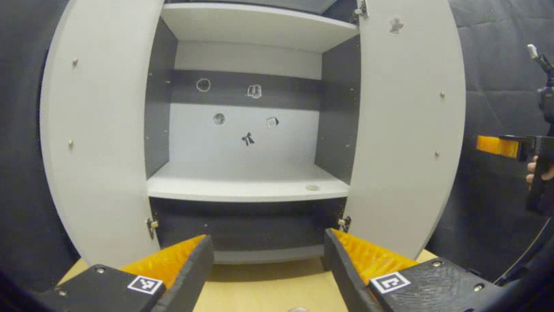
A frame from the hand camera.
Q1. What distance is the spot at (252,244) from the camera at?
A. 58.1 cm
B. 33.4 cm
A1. A

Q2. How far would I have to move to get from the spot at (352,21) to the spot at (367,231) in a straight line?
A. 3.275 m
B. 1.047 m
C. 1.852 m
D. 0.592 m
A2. D

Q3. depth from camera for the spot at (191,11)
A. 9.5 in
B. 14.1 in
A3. B

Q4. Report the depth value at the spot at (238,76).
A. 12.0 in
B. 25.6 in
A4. B

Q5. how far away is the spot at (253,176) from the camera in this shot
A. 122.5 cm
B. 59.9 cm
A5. B

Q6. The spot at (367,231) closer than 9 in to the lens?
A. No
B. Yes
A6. A

